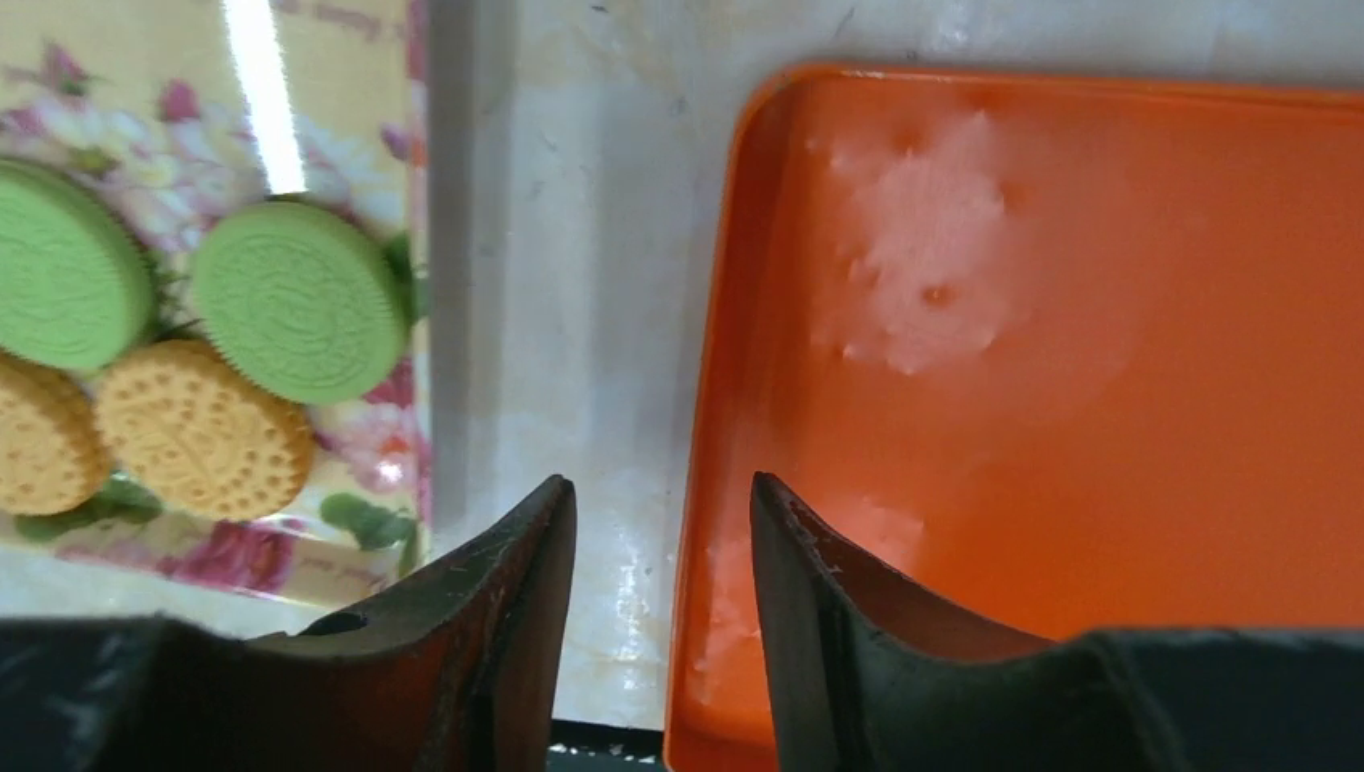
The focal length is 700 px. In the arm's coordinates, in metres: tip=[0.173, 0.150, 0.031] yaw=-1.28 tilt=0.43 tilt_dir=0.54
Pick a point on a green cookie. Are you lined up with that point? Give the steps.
Green cookie: pixel (296, 285)
Where the gripper would land: (674, 440)
Gap right in the image: about -0.077 m
Gap up in the image: about 0.040 m
Image right, in the arm's axes = (cos(yaw), sin(yaw)) = (cos(-1.28), sin(-1.28)) = (0.287, -0.958)
Image up, in the arm's axes = (-sin(yaw), cos(yaw)) = (0.958, 0.287)
Move = gap right * image right + gap up * image up = -0.077 * (0.287, -0.958) + 0.040 * (0.958, 0.287) = (0.016, 0.085) m
Target = tip + move = (0.173, 0.150) + (0.016, 0.085) = (0.189, 0.235) m
Distance to move = sqrt(0.016^2 + 0.085^2) = 0.086 m
Lined up (within 0.02 m)? 0.086 >= 0.02, so no
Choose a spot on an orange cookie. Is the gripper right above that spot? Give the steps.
Orange cookie: pixel (206, 438)
Where the gripper would land: (674, 440)
Gap right in the image: about -0.108 m
Gap up in the image: about 0.002 m
Image right, in the arm's axes = (cos(yaw), sin(yaw)) = (cos(-1.28), sin(-1.28)) = (0.287, -0.958)
Image up, in the arm's axes = (-sin(yaw), cos(yaw)) = (0.958, 0.287)
Move = gap right * image right + gap up * image up = -0.108 * (0.287, -0.958) + 0.002 * (0.958, 0.287) = (-0.029, 0.104) m
Target = tip + move = (0.173, 0.150) + (-0.029, 0.104) = (0.144, 0.254) m
Distance to move = sqrt((-0.029)^2 + 0.104^2) = 0.108 m
Lined up (within 0.02 m)? 0.108 >= 0.02, so no
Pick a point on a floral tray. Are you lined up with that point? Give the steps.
Floral tray: pixel (201, 105)
Where the gripper would land: (674, 440)
Gap right in the image: about -0.092 m
Gap up in the image: about 0.073 m
Image right, in the arm's axes = (cos(yaw), sin(yaw)) = (cos(-1.28), sin(-1.28)) = (0.287, -0.958)
Image up, in the arm's axes = (-sin(yaw), cos(yaw)) = (0.958, 0.287)
Move = gap right * image right + gap up * image up = -0.092 * (0.287, -0.958) + 0.073 * (0.958, 0.287) = (0.044, 0.109) m
Target = tip + move = (0.173, 0.150) + (0.044, 0.109) = (0.217, 0.259) m
Distance to move = sqrt(0.044^2 + 0.109^2) = 0.118 m
Lined up (within 0.02 m)? 0.118 >= 0.02, so no
